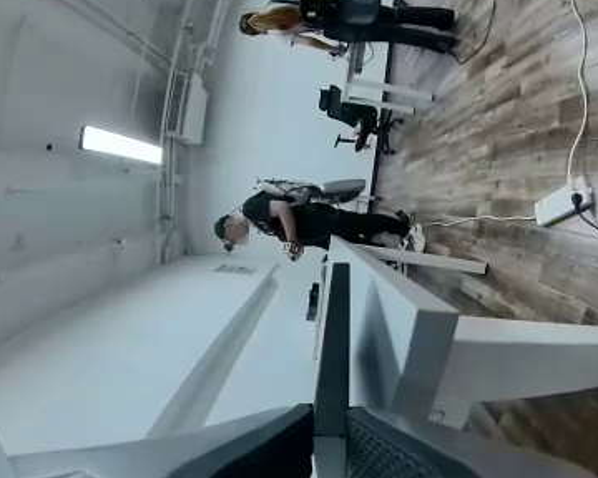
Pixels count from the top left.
Q1. Can you measure the spot at pixel x=441, y=276 to the spot at pixel x=446, y=198 in cm?
A1. 50 centimeters

Q2. Range to the spot at pixel x=441, y=276 in cm?
A2. 135 centimeters

Q3. Report the depth difference of the spot at pixel x=432, y=135 with respect to the spot at pixel x=539, y=206. Answer in cm.
A3. 107 centimeters

